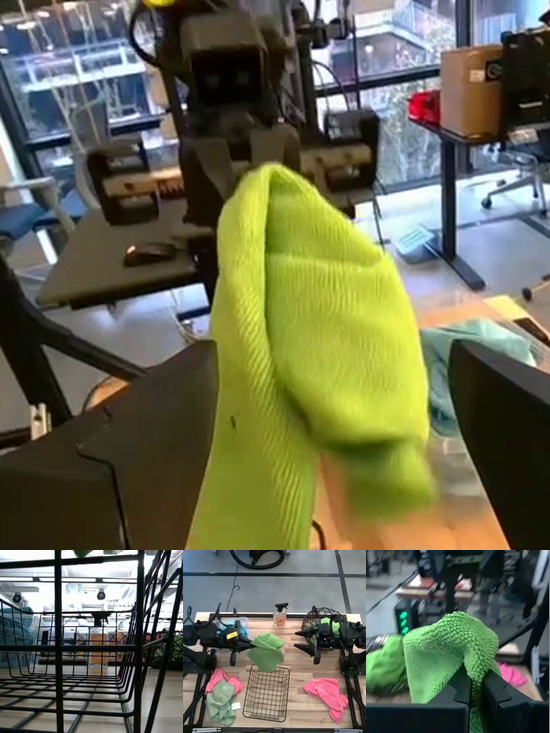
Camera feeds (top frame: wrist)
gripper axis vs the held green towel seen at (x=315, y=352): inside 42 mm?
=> yes
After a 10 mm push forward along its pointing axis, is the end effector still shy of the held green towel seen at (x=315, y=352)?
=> yes
